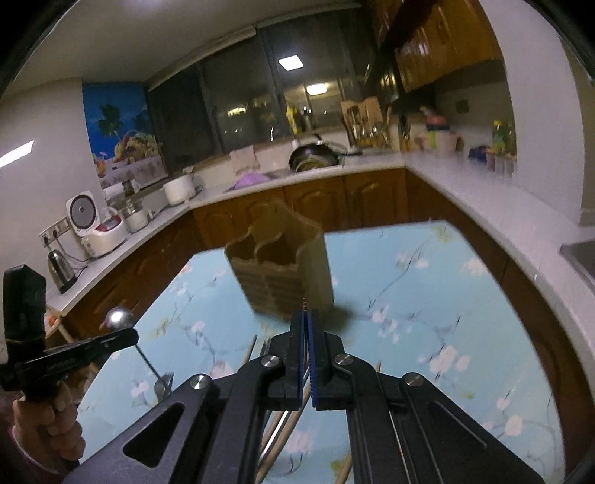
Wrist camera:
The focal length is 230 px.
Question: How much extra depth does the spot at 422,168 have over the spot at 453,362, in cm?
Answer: 61.1 cm

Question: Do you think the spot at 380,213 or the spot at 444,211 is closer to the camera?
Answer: the spot at 444,211

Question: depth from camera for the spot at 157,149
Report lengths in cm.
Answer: 169.9 cm

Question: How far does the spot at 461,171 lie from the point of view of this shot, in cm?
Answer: 68.3 cm

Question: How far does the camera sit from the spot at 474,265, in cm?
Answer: 32.7 cm

